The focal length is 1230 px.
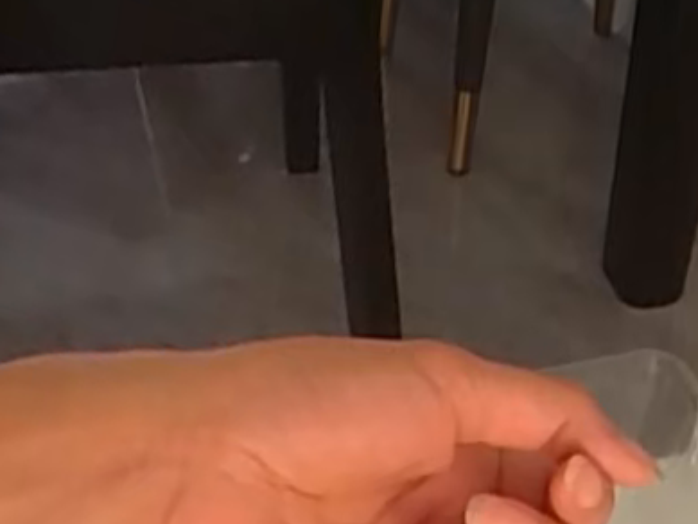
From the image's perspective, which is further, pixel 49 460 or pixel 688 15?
pixel 688 15

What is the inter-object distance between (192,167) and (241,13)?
65.8 centimetres

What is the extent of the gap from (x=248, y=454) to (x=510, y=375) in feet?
0.22

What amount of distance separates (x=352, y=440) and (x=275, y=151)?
1.02 m

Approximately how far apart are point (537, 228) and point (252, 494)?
1019 mm

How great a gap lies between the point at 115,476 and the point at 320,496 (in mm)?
46

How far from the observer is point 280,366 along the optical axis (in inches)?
11.03

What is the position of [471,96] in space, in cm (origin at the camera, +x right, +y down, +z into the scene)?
(12.1, -16.5, 121.1)

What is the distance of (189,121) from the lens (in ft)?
4.33

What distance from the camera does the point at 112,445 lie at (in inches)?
10.68

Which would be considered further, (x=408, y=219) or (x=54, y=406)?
(x=408, y=219)

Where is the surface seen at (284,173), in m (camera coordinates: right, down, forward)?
(-0.066, -0.092, 1.279)

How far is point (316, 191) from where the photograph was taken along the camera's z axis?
1284 mm

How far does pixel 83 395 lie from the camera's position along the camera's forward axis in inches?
11.00

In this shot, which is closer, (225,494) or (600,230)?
(225,494)

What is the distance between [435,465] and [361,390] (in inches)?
1.31

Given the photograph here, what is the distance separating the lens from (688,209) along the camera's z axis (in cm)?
120.2

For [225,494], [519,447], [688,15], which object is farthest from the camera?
[688,15]

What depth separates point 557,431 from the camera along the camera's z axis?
0.964 ft

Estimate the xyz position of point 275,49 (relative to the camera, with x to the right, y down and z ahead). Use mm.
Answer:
(-41, -120, 700)

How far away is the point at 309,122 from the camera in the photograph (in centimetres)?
120.6

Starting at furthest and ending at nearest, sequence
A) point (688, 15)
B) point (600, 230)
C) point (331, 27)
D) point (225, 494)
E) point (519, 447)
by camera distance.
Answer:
point (600, 230) > point (688, 15) > point (331, 27) > point (519, 447) > point (225, 494)

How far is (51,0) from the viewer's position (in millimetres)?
699
